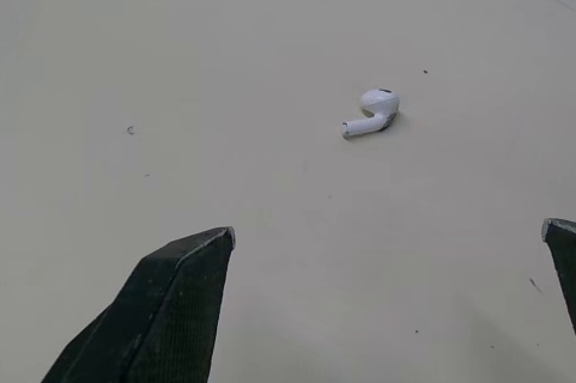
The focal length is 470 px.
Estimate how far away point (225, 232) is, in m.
0.100
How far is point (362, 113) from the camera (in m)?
0.203
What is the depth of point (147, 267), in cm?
7.3
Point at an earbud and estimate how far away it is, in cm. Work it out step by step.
Pixel: (380, 103)
Edges: (360, 135), (388, 91)
Size in the image = sqrt((388 - 360)^2 + (135 - 91)^2) = 52 px
True size: about 2.2 cm
Depth = focal length * true size / size in the image = 470 * 2.2 / 52 = 19.9 cm
